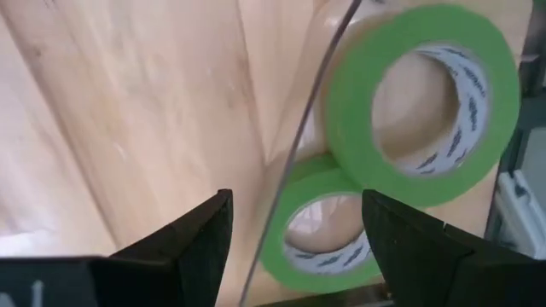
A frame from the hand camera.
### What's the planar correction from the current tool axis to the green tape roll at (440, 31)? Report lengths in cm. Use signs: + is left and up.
-8.3, 6.9

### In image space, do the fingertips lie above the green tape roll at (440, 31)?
no

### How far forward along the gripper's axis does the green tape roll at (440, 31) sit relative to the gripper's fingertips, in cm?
7.2

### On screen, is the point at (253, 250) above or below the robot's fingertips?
below

